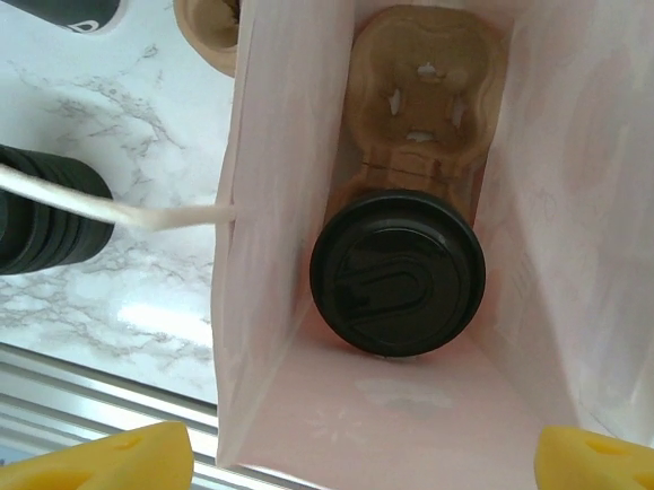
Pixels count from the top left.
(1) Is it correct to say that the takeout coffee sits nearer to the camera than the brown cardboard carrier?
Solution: yes
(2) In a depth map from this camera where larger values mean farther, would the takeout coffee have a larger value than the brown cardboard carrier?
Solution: no
